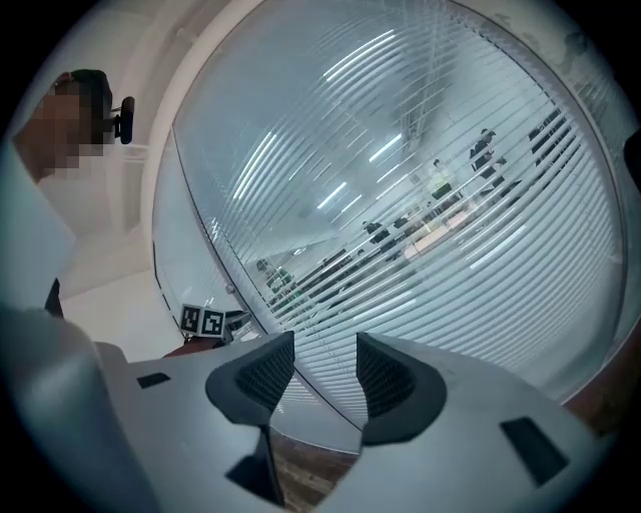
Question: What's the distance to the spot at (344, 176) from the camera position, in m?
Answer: 0.240 meters

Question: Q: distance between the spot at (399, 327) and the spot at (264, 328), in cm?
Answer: 36.3 centimeters

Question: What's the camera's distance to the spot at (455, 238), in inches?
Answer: 7.4 inches

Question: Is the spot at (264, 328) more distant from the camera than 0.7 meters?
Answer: no

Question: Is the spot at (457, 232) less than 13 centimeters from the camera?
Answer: no

